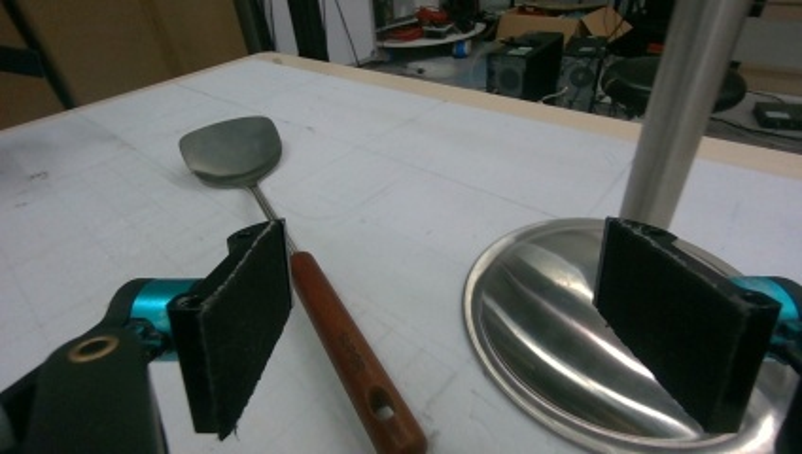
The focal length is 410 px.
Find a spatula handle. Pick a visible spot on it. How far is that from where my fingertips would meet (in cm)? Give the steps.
Where the fingertips would meet: pixel (433, 250), depth ≈ 11.2 cm
Spatula handle: pixel (383, 411), depth ≈ 16.0 cm
Ahead = object depth - fingertip depth = 16.0 - 11.2 = 4.8 cm
Right of the fingertips ≈ -1.6 cm
Down from the fingertips ≈ 6.6 cm
Distance = √(ahead² + right² + down²) = √(4.8² + (-1.6)² + 6.6²) = 8.3 cm
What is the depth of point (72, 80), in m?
1.538
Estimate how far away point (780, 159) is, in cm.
29.7
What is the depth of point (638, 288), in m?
0.086
